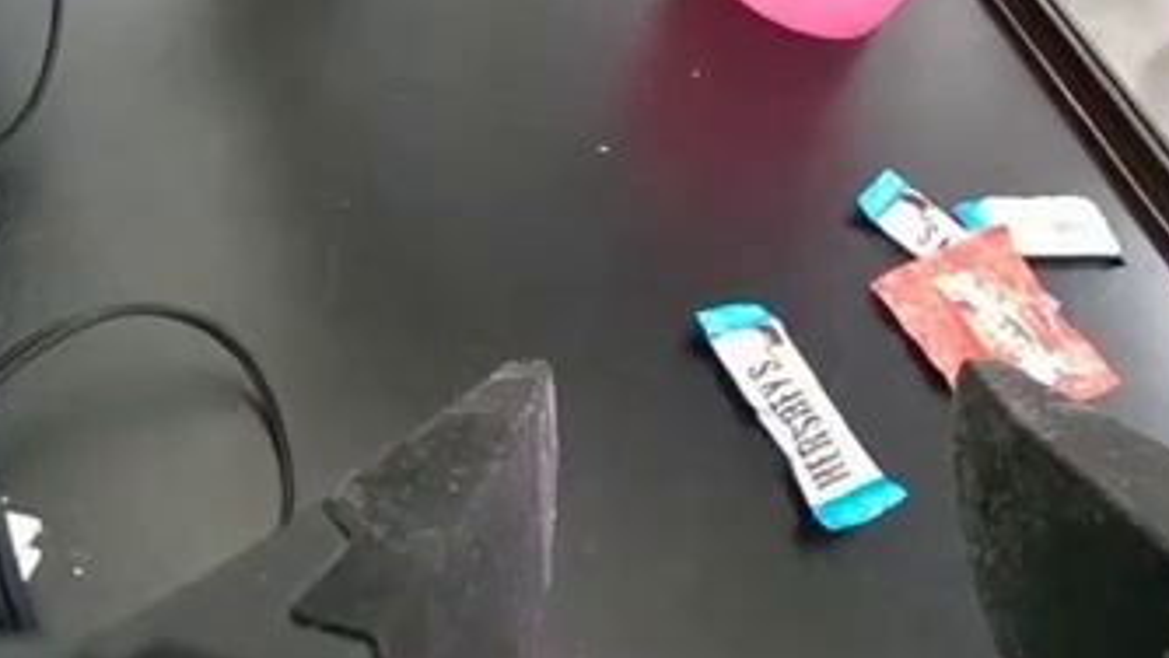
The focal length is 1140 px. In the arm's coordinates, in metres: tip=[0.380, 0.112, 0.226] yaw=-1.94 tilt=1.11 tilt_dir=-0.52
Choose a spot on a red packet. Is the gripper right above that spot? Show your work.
Red packet: pixel (974, 306)
Where the gripper would land: below the image
Error right in the image ≈ 0.198 m
Error up in the image ≈ 0.230 m
Image right, in the arm's axes = (cos(yaw), sin(yaw)) = (cos(-1.94), sin(-1.94)) = (-0.361, -0.933)
Image up, in the arm's axes = (-sin(yaw), cos(yaw)) = (0.933, -0.361)
Move = error right * image right + error up * image up = 0.198 * (-0.361, -0.933) + 0.230 * (0.933, -0.361) = (0.143, -0.268) m
Goal = tip + move = (0.380, 0.112) + (0.143, -0.268) = (0.523, -0.156) m
Distance to move = sqrt(0.143^2 + (-0.268)^2) = 0.304 m
Lined up (within 0.02 m)? 0.304 >= 0.02, so no
